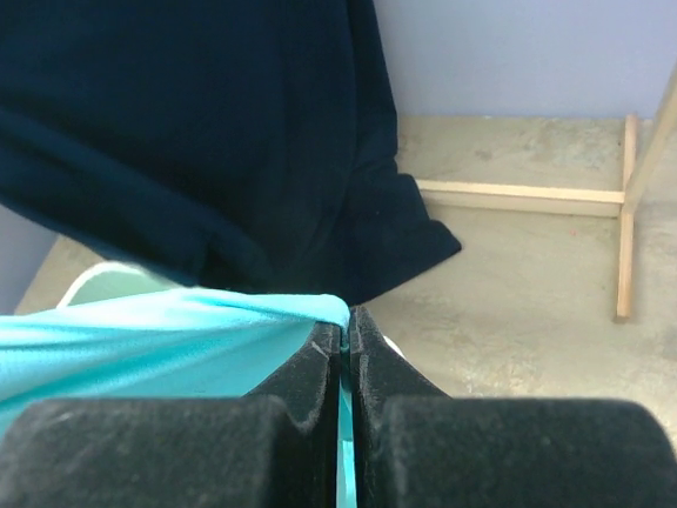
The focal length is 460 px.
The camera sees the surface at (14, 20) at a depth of 290 millimeters.
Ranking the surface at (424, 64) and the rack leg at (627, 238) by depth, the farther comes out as the surface at (424, 64).
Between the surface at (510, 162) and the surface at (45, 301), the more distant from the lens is the surface at (45, 301).
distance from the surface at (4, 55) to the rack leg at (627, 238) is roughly 573 millimeters
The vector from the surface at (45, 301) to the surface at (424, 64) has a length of 700 millimeters.
